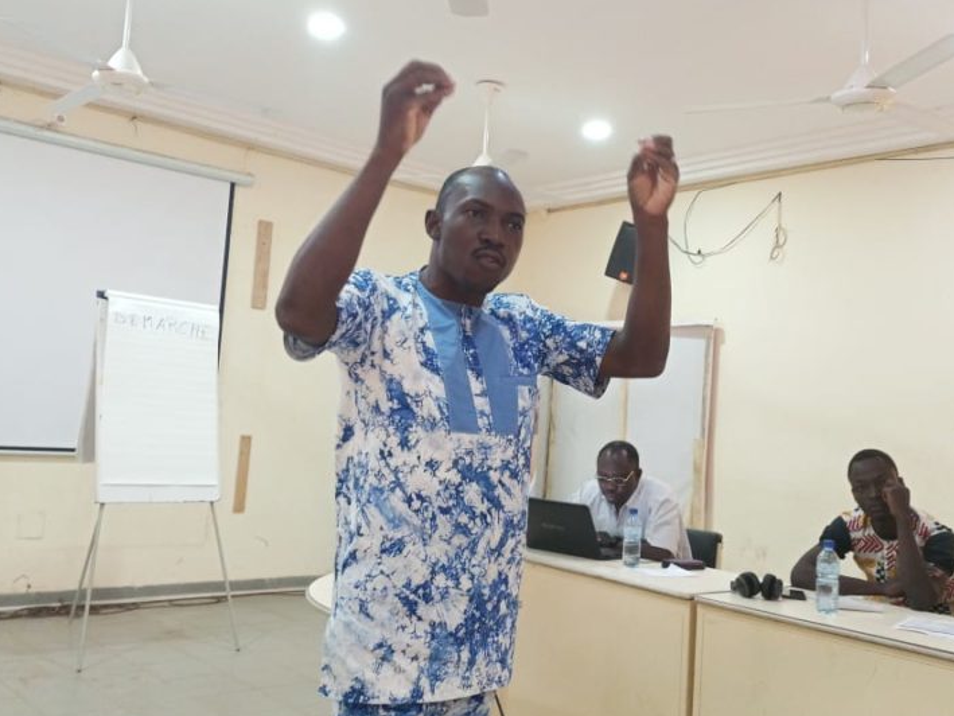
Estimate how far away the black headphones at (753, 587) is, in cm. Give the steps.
Edges: (730, 583), (783, 588)
Actual size ≈ 16.1 cm
Size in the image = √((783 - 730)² + (588 - 583)²) = 53 px
Focal length ≈ 860 px
Distance = focal length · actual size / size in the image = 860 · 16.1 / 53 = 261.2 cm
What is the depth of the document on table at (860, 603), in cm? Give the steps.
Edges: (837, 601), (888, 604)
Actual size ≈ 15.0 cm
Size in the image = √((888 - 837)² + (604 - 601)²) = 51 px
Distance = focal length · actual size / size in the image = 860 · 15.0 / 51 = 252.9 cm
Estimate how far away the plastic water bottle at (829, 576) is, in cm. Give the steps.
Edges: (828, 539), (826, 613)
Actual size ≈ 21.6 cm
Size in the image = √((828 - 826)² + (613 - 539)²) = 74 px
Distance = focal length · actual size / size in the image = 860 · 21.6 / 74 = 251.0 cm
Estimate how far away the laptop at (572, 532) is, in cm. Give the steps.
Edges: (526, 535), (618, 550)
Actual size ≈ 34.9 cm
Size in the image = √((618 - 526)² + (550 - 535)²) = 93 px
Distance = focal length · actual size / size in the image = 860 · 34.9 / 93 = 322.7 cm
